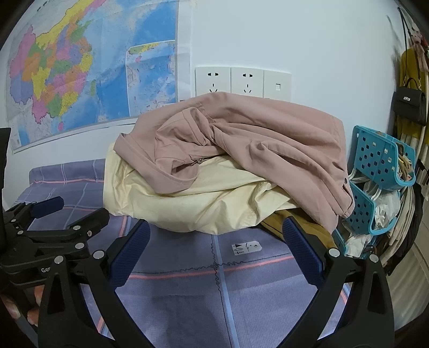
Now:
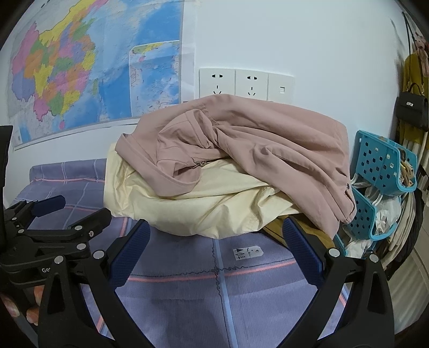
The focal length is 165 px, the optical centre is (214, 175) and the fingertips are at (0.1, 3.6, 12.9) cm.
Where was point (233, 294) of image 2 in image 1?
[233, 290]
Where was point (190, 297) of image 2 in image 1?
[190, 293]
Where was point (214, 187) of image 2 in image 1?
[211, 184]
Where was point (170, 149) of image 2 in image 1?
[167, 147]
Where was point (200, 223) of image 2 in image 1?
[199, 220]
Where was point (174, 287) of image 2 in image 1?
[174, 285]
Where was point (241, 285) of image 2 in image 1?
[240, 280]
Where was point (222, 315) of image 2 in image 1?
[222, 312]
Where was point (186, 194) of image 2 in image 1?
[184, 191]
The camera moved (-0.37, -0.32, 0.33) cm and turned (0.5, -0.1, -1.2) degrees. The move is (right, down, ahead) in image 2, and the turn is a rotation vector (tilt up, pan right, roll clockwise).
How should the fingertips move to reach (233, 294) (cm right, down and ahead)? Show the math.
In image 1: (233, 290)
Lens distortion: too large to triangulate
Depth ≈ 17.3 cm
Right of the camera ≈ 2.6 cm
Down from the camera ≈ 15.5 cm
From the fingertips = (right, down, depth) − fingertips = (2.6, 15.5, 17.3) − (0.1, 3.6, 12.9) = (2.5, 11.9, 4.4) cm
Between the fingers? no
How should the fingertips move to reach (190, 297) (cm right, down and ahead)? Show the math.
In image 1: (190, 293)
Lens distortion: too large to triangulate
Depth ≈ 16.7 cm
Right of the camera ≈ -3.0 cm
Down from the camera ≈ 15.5 cm
From the fingertips = (right, down, depth) − fingertips = (-3.0, 15.5, 16.7) − (0.1, 3.6, 12.9) = (-3.1, 11.9, 3.8) cm
Between the fingers? no
